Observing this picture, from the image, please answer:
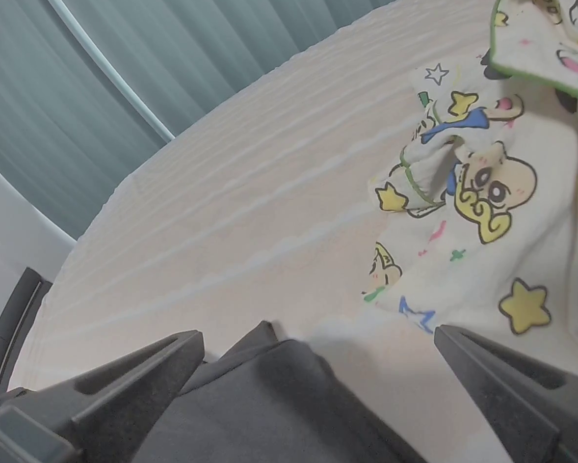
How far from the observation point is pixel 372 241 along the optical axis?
155mm

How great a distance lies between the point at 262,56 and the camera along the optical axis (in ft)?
3.50

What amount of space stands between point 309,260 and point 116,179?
1.89m

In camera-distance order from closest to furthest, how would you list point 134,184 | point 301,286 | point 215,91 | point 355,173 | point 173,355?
1. point 173,355
2. point 301,286
3. point 355,173
4. point 134,184
5. point 215,91

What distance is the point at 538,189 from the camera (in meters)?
0.07

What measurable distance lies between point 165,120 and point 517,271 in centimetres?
158.1

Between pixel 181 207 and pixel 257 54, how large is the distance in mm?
1050

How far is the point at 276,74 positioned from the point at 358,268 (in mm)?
756

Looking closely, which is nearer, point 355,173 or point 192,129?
point 355,173

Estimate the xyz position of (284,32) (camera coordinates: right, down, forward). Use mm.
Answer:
(-39, -926, 986)

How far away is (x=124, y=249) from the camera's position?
45.1 centimetres

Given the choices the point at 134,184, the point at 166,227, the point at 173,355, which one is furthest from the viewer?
the point at 134,184

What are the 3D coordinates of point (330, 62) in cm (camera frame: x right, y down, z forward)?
(8.7, -36.8, 48.0)

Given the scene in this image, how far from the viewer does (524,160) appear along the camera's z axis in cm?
7.6

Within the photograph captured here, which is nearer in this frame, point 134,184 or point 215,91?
point 134,184

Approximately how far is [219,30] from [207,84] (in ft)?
0.91

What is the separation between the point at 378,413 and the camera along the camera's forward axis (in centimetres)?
9.7

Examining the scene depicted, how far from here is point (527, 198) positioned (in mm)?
75

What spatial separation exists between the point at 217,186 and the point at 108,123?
1.45 metres

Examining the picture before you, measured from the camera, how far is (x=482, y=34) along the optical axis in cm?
22.9

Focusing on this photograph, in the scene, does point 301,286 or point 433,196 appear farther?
point 301,286

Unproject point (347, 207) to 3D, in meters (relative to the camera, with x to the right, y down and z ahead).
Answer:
(0.044, -0.017, 0.187)

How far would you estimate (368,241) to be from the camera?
157 mm
